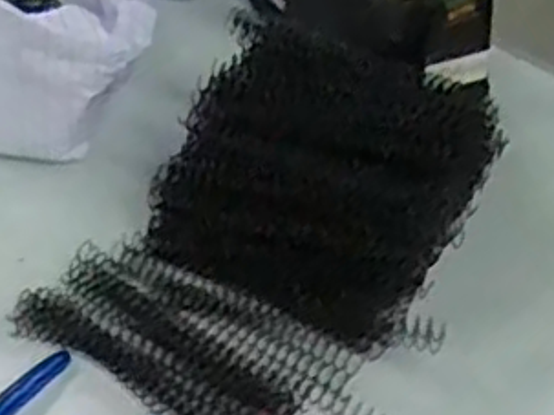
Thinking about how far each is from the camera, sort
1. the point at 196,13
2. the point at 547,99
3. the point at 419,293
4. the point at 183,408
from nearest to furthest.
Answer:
the point at 183,408 < the point at 419,293 < the point at 547,99 < the point at 196,13

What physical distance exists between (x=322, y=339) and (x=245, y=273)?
0.056 m

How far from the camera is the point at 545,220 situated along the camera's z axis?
641 millimetres

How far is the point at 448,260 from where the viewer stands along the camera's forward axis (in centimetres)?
60.3

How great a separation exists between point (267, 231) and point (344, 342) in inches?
2.89

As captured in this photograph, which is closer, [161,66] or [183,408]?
[183,408]

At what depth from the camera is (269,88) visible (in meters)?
0.602

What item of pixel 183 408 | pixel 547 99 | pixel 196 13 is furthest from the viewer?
pixel 196 13

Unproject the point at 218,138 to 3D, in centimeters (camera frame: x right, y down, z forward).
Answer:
(-3.3, -4.0, 60.4)

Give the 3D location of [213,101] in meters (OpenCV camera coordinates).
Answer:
(-0.037, -0.061, 0.609)

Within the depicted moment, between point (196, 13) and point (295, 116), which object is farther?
point (196, 13)

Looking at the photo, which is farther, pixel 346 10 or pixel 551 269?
pixel 346 10

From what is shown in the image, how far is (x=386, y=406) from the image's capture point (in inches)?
20.93

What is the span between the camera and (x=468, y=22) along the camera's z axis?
69.7 centimetres

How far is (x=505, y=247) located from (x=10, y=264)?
282 millimetres

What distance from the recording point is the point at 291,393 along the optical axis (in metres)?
0.529

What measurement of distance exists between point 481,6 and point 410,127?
0.165 m

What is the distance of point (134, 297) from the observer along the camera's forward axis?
56.9 cm

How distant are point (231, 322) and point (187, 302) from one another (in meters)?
0.027

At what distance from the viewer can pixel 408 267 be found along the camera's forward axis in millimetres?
575

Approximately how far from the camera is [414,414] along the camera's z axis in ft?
1.736

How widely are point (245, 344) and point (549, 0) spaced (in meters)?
0.573

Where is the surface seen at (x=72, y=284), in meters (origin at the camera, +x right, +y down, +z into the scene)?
(-0.111, 0.042, 0.575)
